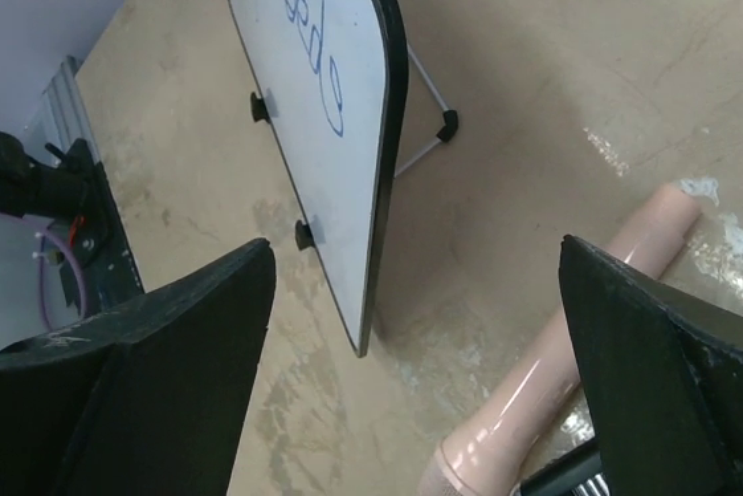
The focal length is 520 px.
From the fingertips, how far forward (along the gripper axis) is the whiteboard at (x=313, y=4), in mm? 111
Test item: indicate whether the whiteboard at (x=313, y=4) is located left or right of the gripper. left
